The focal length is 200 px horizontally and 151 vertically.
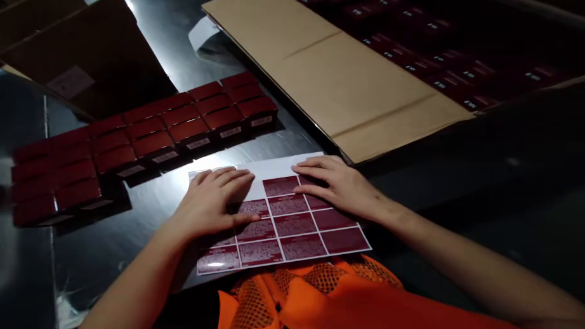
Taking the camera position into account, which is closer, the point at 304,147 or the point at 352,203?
the point at 352,203

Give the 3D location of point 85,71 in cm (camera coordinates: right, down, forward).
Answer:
(-32.4, -19.9, 24.6)

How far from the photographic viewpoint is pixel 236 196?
30.1 centimetres

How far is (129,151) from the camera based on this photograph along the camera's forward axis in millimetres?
264

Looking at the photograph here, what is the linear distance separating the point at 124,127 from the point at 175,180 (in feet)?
0.487

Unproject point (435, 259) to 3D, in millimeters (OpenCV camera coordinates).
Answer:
(165, 151, 294)

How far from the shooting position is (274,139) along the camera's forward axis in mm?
381

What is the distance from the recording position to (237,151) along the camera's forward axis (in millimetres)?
359

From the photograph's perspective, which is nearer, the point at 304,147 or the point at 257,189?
the point at 257,189

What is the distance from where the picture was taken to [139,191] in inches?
11.73

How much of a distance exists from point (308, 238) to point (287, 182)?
114mm

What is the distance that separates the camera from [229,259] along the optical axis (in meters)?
0.274

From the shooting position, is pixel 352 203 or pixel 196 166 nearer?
pixel 352 203

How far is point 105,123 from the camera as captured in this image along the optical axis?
0.279 metres

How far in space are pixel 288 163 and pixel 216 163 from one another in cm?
13.0

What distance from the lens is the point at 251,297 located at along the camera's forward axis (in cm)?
29.5

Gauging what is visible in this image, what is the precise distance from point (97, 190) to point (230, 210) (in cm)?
20.1

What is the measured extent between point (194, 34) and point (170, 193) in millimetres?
505

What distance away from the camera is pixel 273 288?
0.305 meters

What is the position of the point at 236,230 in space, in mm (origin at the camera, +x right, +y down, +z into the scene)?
(-86, 135, 298)

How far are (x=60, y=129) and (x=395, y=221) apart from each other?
0.640 m
